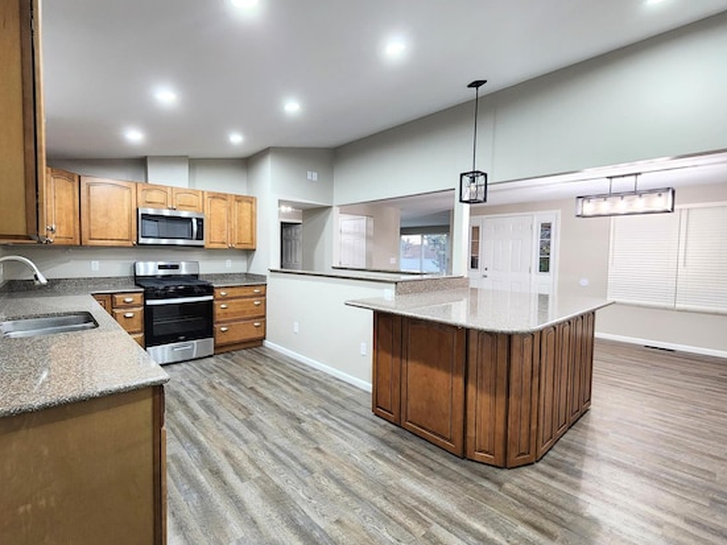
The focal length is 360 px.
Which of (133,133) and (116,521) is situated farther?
(133,133)

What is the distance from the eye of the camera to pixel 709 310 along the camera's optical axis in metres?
5.08

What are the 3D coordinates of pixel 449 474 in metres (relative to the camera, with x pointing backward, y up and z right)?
(-2.20, -1.22, 0.51)

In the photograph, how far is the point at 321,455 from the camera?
232 centimetres

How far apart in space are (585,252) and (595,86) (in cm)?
387

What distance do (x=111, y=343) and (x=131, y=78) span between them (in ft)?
6.91

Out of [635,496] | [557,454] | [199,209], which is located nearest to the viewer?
[635,496]

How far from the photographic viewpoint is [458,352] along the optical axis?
7.80 feet

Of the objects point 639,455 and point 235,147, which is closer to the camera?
point 639,455

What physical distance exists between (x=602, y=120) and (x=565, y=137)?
10.6 inches

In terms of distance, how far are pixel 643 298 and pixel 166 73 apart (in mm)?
6708

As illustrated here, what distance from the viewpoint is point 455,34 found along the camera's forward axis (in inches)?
94.3

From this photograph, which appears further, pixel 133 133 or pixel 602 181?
pixel 602 181

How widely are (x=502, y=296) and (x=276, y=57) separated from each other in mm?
2769

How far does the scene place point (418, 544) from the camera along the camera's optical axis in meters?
1.65

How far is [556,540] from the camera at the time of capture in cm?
171

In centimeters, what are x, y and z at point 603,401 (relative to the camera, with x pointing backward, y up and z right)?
(-342, -120, 221)

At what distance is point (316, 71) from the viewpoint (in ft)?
9.08

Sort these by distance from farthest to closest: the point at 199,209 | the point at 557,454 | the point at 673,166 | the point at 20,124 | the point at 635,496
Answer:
the point at 199,209 → the point at 673,166 → the point at 557,454 → the point at 635,496 → the point at 20,124

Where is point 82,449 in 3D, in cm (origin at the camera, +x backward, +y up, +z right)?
(-108, -55, -88)

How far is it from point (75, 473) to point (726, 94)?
394 cm

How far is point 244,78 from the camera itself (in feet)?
9.06

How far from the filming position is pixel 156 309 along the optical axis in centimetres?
391
